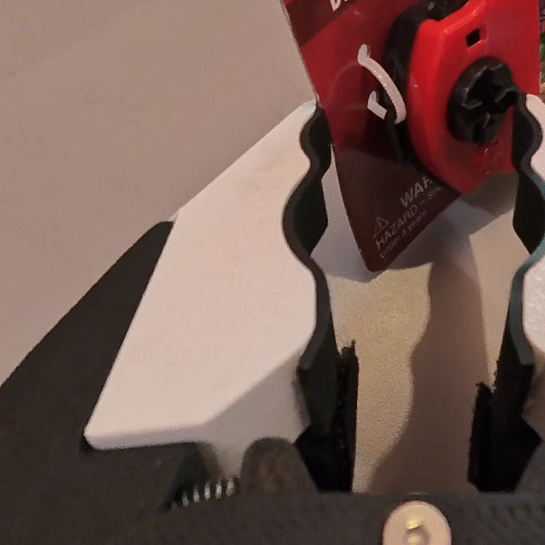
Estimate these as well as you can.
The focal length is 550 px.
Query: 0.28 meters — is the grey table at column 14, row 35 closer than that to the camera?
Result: yes
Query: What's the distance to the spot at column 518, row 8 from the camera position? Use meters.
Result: 0.115 meters
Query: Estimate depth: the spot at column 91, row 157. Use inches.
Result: 8.0 inches
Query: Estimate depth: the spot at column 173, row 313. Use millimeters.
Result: 84 millimeters
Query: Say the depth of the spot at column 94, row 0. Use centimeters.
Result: 22.4 centimeters
